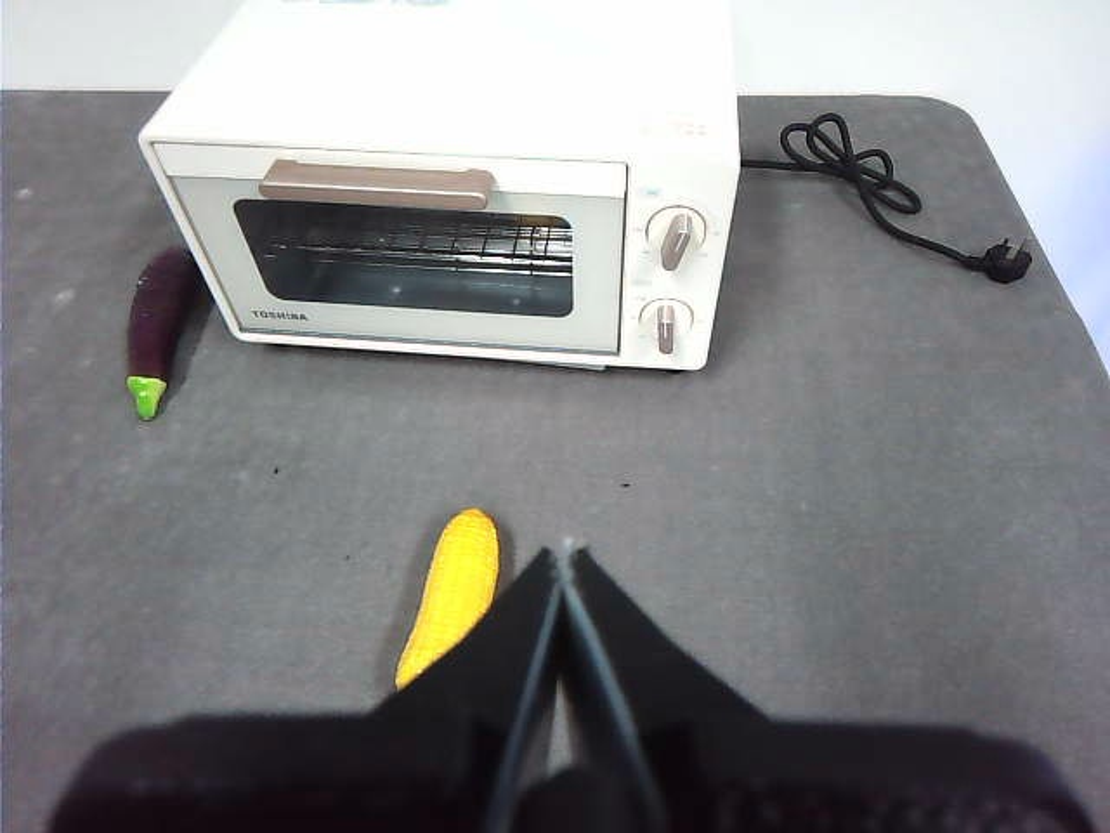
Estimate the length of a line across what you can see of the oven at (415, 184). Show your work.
Real size ≈ 35.6 cm
Edges: (160, 184), (736, 184)
Apparent size = 736 - 160 = 576 px
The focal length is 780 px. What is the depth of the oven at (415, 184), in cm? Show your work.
Distance = focal length · real size / apparent size = 780 · 35.6 / 576 = 48.2 cm
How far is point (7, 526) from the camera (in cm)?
52.5
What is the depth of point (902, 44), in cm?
83.2
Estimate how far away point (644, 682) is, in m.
0.086
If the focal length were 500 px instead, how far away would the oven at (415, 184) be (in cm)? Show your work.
Distance = focal length · real size / apparent size = 500 · 35.6 / 576 = 30.9 cm
